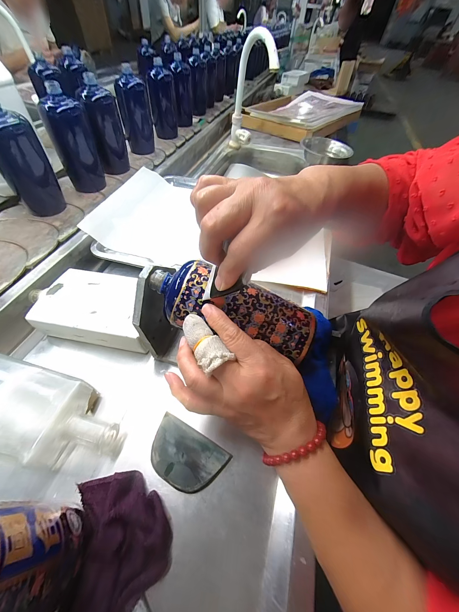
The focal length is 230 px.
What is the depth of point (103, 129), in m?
0.545
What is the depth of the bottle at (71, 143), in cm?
52.6
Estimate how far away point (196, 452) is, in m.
0.256
